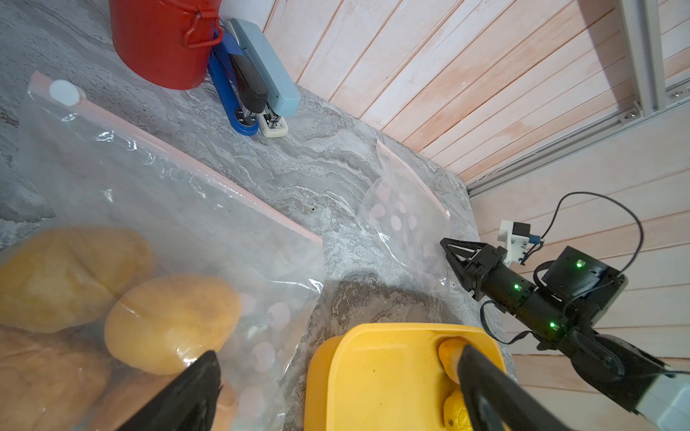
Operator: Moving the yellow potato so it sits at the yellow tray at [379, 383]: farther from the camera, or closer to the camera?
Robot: Farther.
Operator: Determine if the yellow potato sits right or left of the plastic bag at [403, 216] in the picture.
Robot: Left.
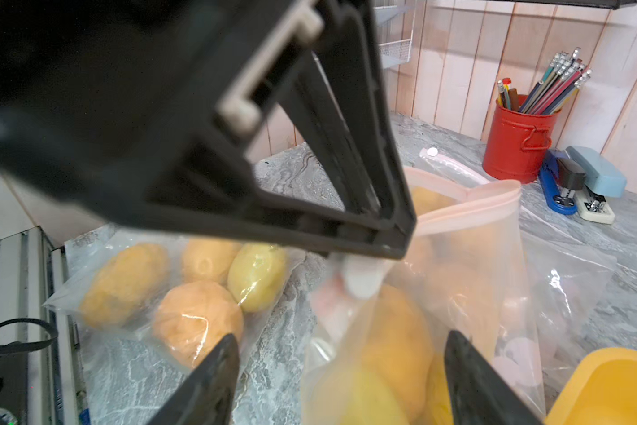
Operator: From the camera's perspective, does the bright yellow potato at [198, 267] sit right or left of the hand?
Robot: Left.
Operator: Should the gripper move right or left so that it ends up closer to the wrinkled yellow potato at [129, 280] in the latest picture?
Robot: Left.
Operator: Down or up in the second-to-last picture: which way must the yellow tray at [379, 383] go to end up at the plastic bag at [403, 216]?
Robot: Up.
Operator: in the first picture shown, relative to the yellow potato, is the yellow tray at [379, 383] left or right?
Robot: Right.
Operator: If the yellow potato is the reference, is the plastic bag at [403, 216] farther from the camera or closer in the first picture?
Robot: Farther.
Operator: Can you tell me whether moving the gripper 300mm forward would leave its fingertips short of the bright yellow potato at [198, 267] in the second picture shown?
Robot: No.
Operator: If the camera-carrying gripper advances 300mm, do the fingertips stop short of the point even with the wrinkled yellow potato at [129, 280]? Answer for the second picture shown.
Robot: No.
